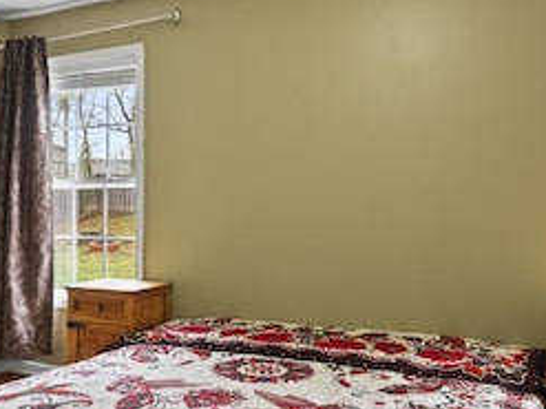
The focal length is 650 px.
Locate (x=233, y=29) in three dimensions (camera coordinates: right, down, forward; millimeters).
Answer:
(-242, -999, 3687)

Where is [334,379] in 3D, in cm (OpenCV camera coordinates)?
(22, 65, 249)

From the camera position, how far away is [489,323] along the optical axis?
125 inches

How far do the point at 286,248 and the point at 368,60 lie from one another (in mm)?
1074

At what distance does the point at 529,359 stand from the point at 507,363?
138mm

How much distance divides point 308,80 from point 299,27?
0.97ft

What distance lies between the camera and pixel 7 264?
4.10 metres

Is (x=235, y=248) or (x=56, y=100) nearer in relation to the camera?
(x=235, y=248)

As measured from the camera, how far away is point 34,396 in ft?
6.94

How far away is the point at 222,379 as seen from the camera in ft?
7.97

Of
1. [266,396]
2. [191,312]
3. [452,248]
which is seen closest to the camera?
[266,396]

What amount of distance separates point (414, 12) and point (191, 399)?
2185 mm

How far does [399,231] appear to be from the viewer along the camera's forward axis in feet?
11.0

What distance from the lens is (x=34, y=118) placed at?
415 cm

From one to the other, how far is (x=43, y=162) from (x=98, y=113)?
0.49 m

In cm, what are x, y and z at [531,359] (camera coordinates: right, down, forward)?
(101, 61, 274)

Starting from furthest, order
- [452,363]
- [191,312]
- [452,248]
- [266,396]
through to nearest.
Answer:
[191,312], [452,248], [452,363], [266,396]

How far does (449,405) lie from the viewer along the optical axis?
2203 millimetres

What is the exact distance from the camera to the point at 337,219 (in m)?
3.46

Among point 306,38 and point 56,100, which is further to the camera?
point 56,100

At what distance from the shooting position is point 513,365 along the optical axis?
262cm

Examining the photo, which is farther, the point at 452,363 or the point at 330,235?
the point at 330,235

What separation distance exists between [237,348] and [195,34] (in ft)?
6.16
